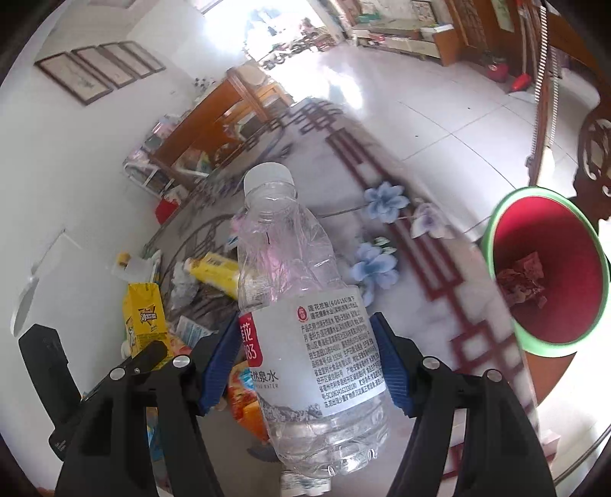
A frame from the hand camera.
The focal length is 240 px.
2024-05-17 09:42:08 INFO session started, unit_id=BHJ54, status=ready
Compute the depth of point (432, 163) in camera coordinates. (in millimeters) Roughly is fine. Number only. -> 1110
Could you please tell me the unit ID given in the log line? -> The unit ID in the log line is BHJ54.
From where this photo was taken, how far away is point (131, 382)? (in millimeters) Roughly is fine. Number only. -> 63
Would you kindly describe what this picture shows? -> A black gripper with blue pads is at a clear plastic bottle above a cluttered table with a floral-patterned covering, in a bright room with a tiled floor, wooden furniture and framed pictures on the wall.
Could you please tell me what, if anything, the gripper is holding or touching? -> The gripper appears to be holding a clear plastic bottle with a white label between its jaws.
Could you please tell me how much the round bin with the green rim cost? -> I'm sorry, but I can't tell the bin's price from the photo.
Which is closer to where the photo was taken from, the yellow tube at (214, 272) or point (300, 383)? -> point (300, 383)
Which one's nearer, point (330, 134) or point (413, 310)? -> point (413, 310)
